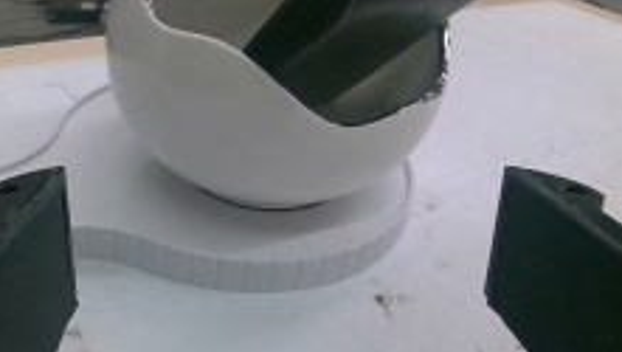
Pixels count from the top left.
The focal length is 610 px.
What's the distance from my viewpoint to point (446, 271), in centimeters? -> Point (446, 271) sits 26.3 centimeters from the camera.
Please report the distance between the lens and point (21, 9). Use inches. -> Point (21, 9) sits 80.7 inches from the camera.
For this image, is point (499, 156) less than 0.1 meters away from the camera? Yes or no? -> No.
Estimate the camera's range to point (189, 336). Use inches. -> The distance from the camera to point (189, 336) is 8.1 inches.
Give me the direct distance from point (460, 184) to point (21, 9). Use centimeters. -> As the crow flies, point (460, 184) to point (21, 9) is 212.6 centimeters.
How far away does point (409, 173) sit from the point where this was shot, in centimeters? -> The estimated depth of point (409, 173) from the camera is 30.0 centimeters.
